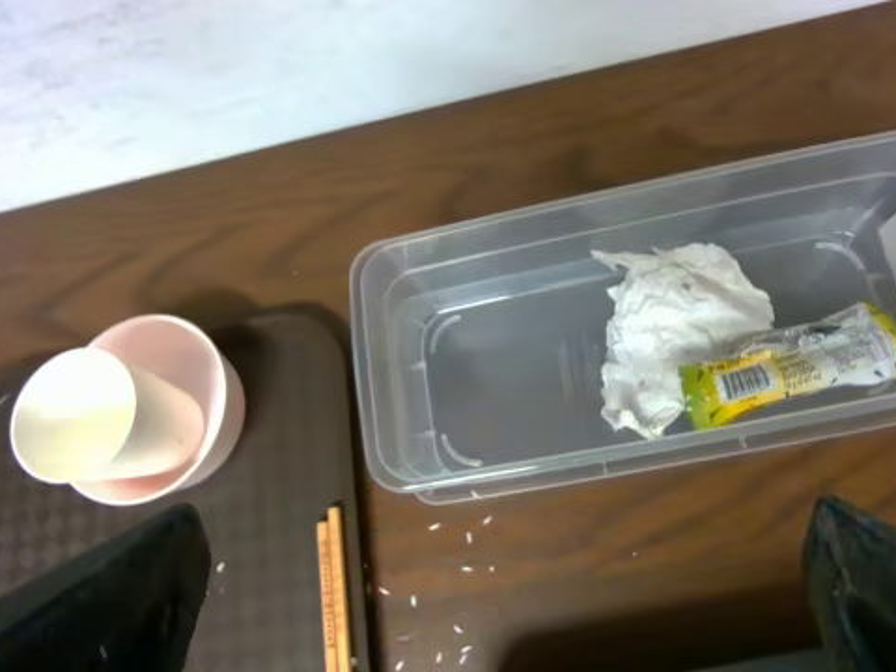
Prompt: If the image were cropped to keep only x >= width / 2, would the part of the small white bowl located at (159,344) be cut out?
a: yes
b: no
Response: a

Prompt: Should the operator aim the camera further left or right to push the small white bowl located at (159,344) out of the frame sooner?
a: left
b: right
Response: b

